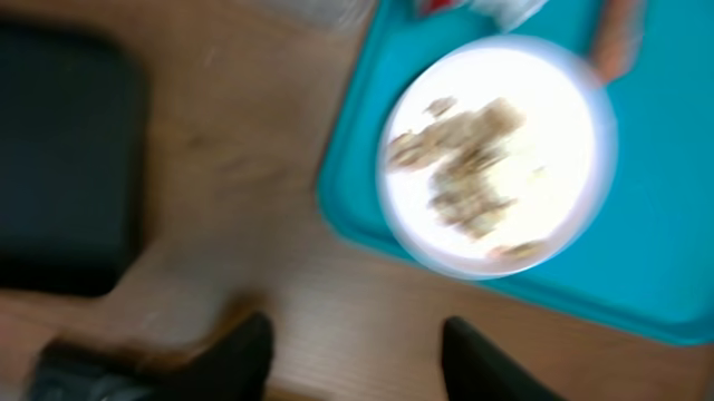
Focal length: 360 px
**Question:** For this image, determine the depth of the point at (490, 290). [millimeters] A rough figure will do.
**Answer:** roughly 329 mm

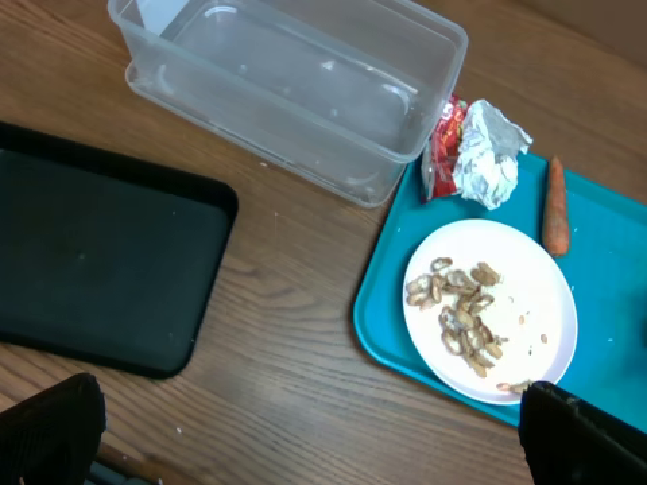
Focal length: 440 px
**Question:** For this image, determine the depth of the point at (601, 326). [millimeters] A rough figure will do.
**Answer:** roughly 476 mm

